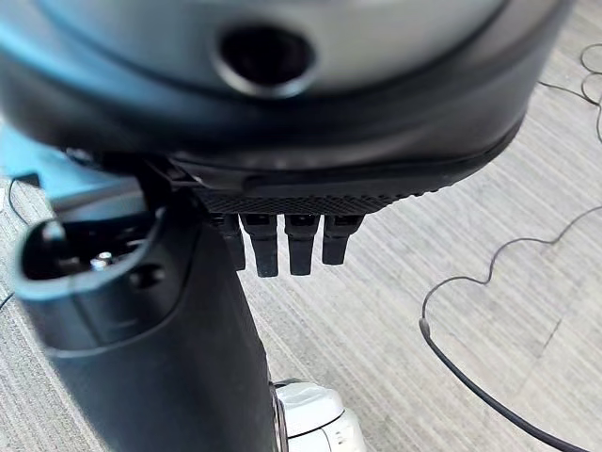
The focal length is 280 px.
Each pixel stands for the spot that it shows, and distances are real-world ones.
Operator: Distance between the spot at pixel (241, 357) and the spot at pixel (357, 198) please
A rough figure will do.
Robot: Approx. 0.05m
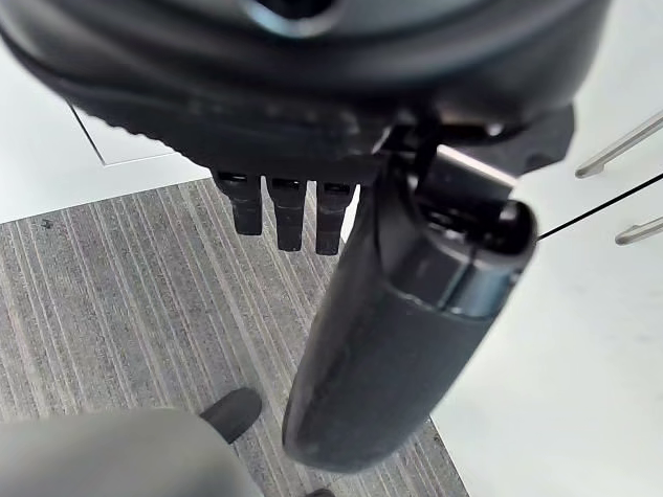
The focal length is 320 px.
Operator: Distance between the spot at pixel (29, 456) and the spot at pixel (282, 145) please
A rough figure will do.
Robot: Approx. 0.22m
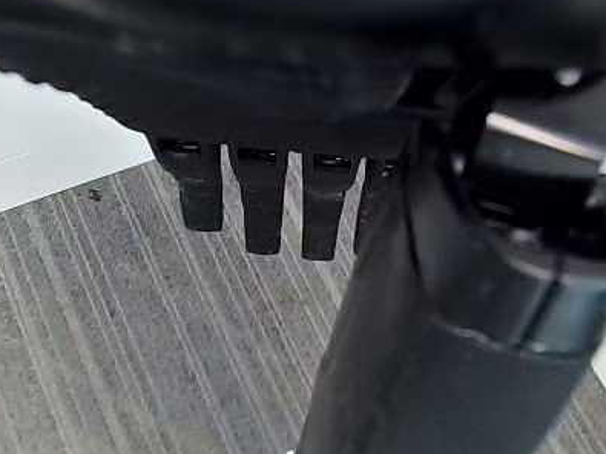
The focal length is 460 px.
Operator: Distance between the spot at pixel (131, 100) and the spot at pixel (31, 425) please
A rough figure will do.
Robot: Approx. 0.64m
